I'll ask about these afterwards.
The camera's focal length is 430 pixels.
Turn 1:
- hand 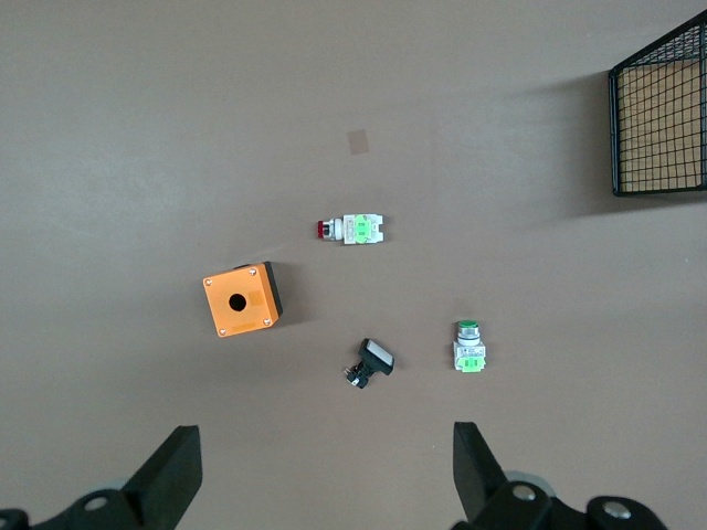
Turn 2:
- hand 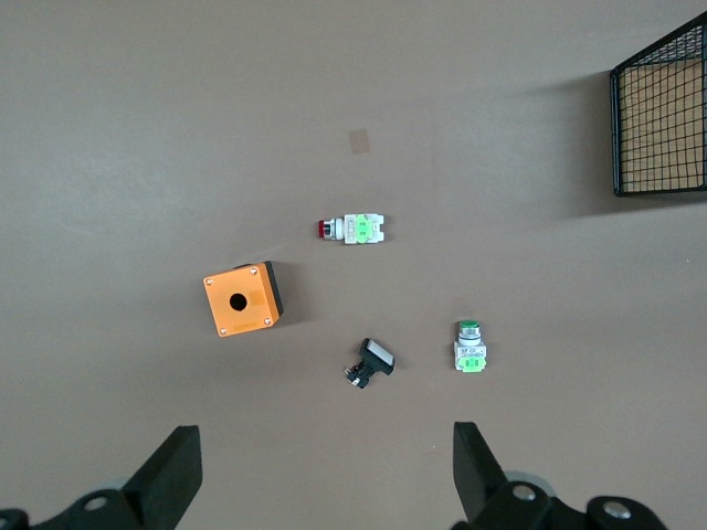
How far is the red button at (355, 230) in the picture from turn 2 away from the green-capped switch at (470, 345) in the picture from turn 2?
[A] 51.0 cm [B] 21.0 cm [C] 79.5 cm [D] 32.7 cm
B

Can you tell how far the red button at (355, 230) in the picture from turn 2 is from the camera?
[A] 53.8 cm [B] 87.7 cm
A

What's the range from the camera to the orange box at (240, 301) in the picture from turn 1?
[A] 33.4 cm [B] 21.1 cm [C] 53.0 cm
C

